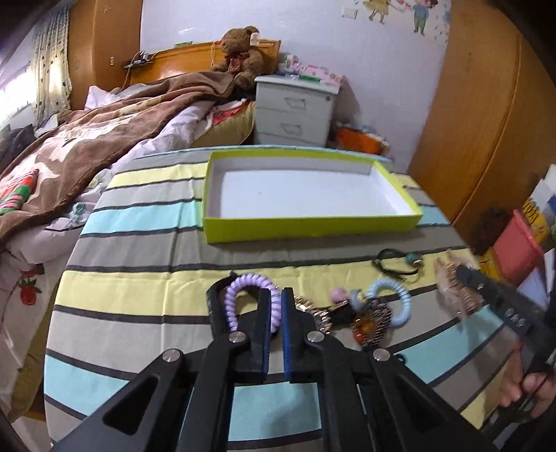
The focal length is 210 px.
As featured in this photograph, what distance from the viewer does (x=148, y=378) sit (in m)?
0.05

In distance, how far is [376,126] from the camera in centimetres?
118.1

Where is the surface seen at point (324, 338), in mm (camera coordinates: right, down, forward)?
(20, 40, 78)

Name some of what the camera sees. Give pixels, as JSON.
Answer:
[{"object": "black band", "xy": [216, 306]}, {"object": "purple coil band", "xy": [243, 296]}]

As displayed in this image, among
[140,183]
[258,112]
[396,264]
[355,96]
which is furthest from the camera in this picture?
[355,96]

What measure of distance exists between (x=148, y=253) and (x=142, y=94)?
1.28 meters

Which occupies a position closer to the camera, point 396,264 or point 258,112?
point 396,264

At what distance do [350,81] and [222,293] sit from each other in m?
1.46

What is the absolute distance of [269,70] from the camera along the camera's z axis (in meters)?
1.03

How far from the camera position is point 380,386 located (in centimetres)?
5.1

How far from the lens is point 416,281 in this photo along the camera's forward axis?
206 millimetres

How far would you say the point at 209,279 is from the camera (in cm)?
18.5

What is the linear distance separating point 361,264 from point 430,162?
1.14 m

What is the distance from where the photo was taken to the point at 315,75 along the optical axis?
0.95m

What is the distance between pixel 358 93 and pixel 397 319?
4.674 feet

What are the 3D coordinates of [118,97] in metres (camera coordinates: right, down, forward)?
(-1.140, -1.034, 0.979)

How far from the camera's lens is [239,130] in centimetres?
92.4

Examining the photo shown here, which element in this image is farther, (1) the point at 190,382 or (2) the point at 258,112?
(2) the point at 258,112
